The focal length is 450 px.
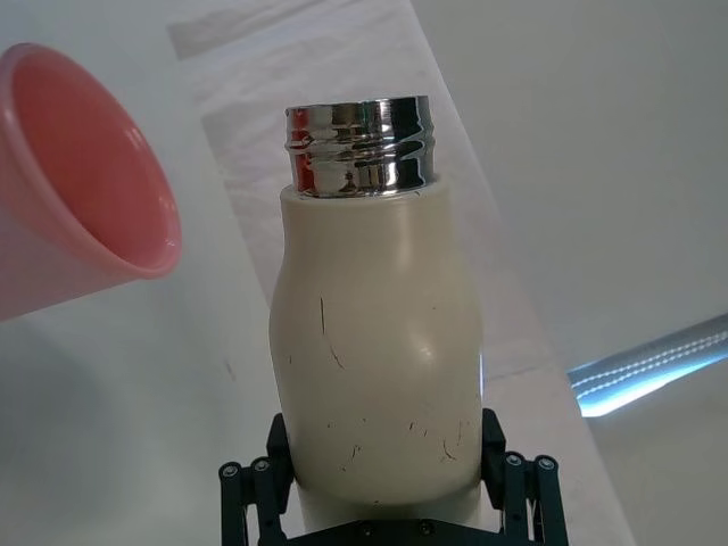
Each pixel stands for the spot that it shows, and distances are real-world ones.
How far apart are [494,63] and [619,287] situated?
43.5cm

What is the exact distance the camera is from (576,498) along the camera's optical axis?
0.545 meters

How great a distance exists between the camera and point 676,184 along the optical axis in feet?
2.436

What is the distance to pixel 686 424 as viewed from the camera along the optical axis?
76.9cm

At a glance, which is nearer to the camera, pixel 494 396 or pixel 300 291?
pixel 300 291

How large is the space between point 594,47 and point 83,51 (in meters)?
0.733

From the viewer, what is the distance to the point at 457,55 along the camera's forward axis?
0.736 meters

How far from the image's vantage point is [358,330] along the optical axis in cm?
12.3

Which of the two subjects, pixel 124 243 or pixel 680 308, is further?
pixel 680 308

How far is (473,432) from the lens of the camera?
0.147 meters

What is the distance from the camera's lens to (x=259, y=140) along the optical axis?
0.591 m

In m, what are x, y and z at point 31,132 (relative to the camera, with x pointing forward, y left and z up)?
(0.138, 0.104, 0.046)

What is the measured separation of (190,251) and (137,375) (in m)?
0.152

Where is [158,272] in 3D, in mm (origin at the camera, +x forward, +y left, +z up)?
(132, 62, 2)

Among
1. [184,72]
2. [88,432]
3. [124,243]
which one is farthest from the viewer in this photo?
[184,72]

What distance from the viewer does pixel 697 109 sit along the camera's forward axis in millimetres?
727

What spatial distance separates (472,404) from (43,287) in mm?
129
